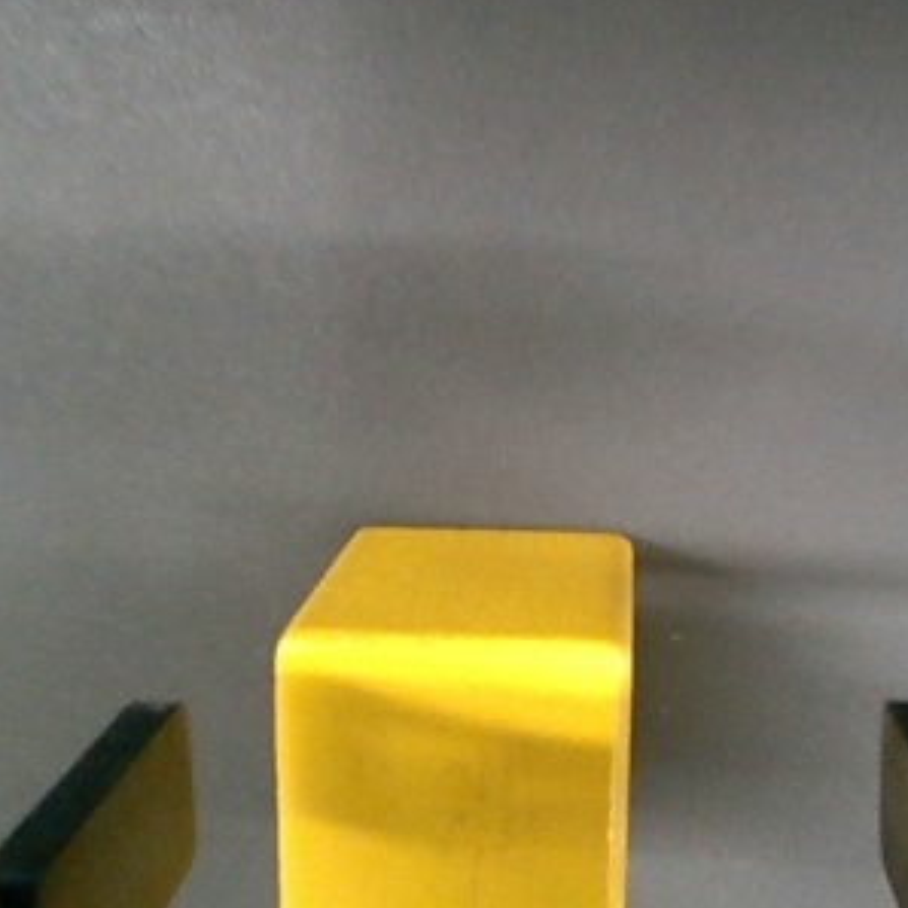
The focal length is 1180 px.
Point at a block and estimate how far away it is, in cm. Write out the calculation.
Position in the image: (455, 659)
Opposite edges: (279, 742), (630, 751)
Span in the image = sqrt((630 - 279)^2 + (751 - 742)^2) = 351 px
Physical span: about 4.7 cm
Distance = focal length * physical span / span in the image = 1180 * 4.7 / 351 = 15.8 cm
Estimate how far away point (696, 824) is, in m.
0.218
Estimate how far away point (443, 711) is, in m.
0.158
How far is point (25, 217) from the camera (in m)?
0.205
